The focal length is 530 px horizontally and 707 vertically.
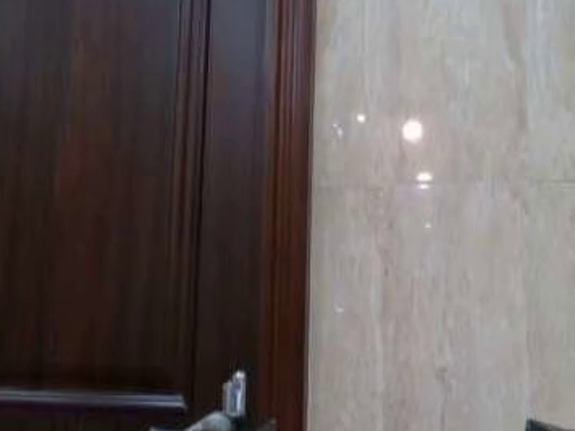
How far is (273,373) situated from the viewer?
22.95 inches

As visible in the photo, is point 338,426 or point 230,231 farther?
point 230,231

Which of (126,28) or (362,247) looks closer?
(362,247)

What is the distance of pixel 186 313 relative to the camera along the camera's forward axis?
0.748m

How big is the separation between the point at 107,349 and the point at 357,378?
381mm

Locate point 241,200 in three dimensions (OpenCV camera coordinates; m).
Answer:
(-0.060, -0.014, 0.747)

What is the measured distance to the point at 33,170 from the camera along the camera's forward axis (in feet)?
2.793

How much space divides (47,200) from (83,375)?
0.662 ft

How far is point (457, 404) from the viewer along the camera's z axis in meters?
0.541

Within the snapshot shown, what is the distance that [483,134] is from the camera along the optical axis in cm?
57.5

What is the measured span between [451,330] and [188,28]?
504 millimetres

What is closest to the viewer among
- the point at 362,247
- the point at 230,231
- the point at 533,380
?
the point at 533,380

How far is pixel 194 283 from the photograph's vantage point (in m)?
0.750

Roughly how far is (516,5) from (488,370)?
31.6 cm

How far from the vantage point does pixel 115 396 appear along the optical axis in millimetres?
760

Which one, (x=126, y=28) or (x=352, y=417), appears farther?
(x=126, y=28)

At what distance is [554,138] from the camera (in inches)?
21.70

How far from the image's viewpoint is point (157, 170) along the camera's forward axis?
79.2 centimetres

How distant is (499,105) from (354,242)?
0.203m

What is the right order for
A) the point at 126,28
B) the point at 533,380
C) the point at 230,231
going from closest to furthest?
the point at 533,380, the point at 230,231, the point at 126,28

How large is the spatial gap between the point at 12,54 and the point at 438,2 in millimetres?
651

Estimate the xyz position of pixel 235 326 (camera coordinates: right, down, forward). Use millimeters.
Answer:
(-68, 113, 724)

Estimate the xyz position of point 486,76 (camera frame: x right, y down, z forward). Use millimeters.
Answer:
(229, -121, 583)
